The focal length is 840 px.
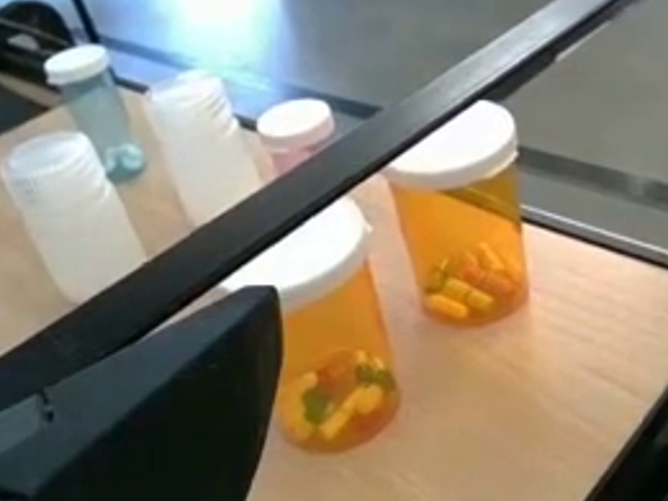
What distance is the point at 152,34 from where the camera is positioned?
10.706ft

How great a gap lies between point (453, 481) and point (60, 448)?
184mm

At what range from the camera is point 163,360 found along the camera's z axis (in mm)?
89

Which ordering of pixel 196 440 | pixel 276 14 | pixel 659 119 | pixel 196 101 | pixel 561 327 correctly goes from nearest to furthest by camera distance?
pixel 196 440, pixel 561 327, pixel 196 101, pixel 659 119, pixel 276 14

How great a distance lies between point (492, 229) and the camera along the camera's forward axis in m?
0.270

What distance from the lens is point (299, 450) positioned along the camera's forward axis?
0.876 feet

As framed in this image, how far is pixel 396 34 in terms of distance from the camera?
282.6cm

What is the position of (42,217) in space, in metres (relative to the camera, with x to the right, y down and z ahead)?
(-0.102, -0.013, 0.328)

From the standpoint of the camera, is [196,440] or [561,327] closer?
[196,440]

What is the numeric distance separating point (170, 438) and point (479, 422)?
18.2 centimetres

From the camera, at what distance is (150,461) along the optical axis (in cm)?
8.1

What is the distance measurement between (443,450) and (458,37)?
2.606 meters

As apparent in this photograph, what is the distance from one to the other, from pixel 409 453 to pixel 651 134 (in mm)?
1915

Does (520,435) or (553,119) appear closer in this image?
(520,435)

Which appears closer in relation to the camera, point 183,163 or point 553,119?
point 183,163

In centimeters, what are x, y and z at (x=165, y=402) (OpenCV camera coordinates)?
(-1.5, 1.4, 8.4)

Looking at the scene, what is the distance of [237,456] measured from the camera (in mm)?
99

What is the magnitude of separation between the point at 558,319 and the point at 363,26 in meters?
2.761

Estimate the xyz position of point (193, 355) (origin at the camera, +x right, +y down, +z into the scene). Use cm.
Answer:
(-1.3, 1.0, 9.0)

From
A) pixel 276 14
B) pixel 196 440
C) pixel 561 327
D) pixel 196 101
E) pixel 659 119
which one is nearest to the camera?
pixel 196 440

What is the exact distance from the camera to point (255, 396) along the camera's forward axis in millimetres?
104

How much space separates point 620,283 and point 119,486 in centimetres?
24.1

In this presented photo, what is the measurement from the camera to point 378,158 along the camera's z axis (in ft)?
0.555
